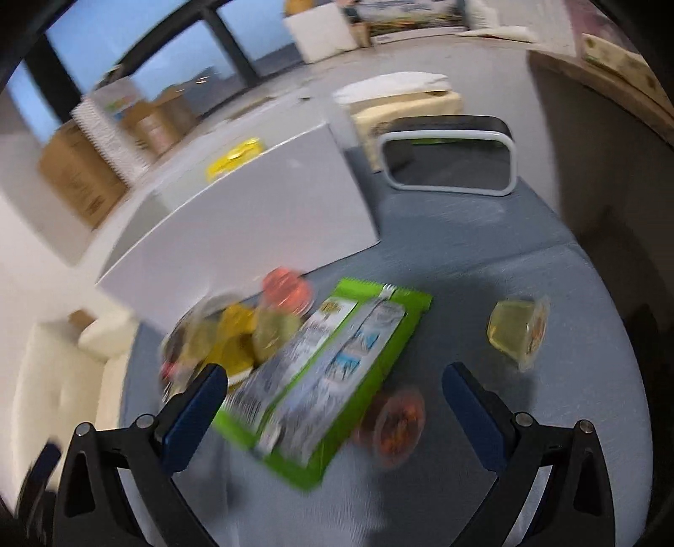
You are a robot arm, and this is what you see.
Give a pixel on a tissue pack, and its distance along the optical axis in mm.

(404, 97), 213 mm

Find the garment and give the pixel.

Not in frame.

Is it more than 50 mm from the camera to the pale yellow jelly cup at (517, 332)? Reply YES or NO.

YES.

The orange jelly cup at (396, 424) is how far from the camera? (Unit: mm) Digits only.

121

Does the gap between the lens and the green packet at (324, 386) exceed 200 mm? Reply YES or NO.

NO.

